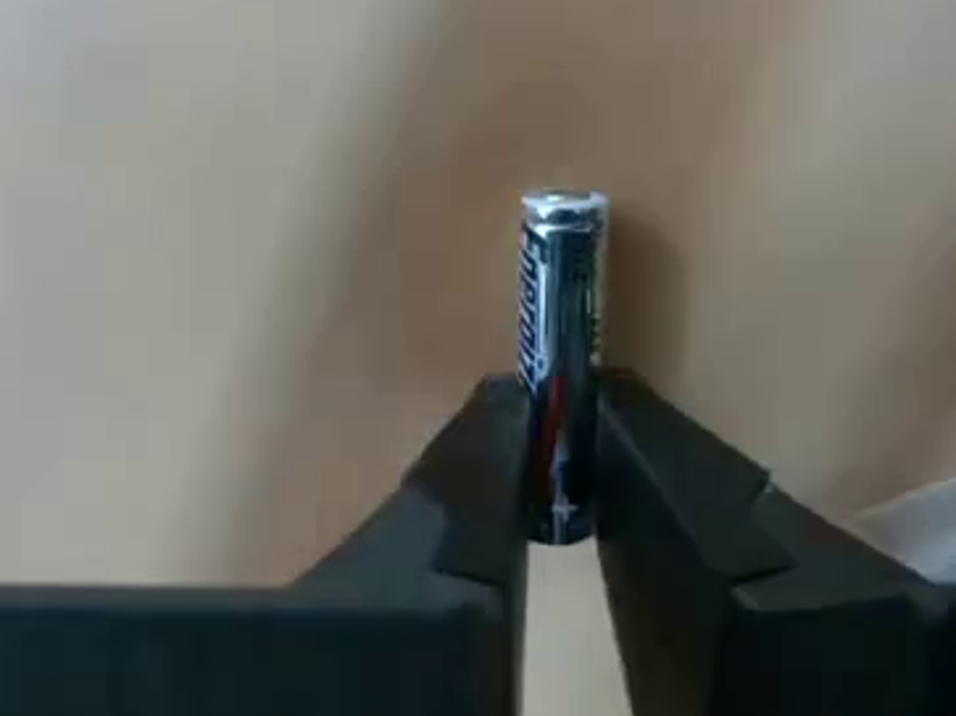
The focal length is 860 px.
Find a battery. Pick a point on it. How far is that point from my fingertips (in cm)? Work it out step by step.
Where the fingertips would meet: at (570, 416), depth ≈ 11.0 cm
Battery: at (564, 217), depth ≈ 9.3 cm
Ahead = object depth - fingertip depth = 9.3 - 11.0 = -1.7 cm
Right of the fingertips ≈ -0.2 cm
Down from the fingertips ≈ -2.4 cm
Distance = √(ahead² + right² + down²) = √((-1.7)² + (-0.2)² + (-2.4)²) = 2.9 cm
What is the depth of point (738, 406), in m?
0.11
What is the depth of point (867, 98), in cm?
9.7
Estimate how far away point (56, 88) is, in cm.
10.5
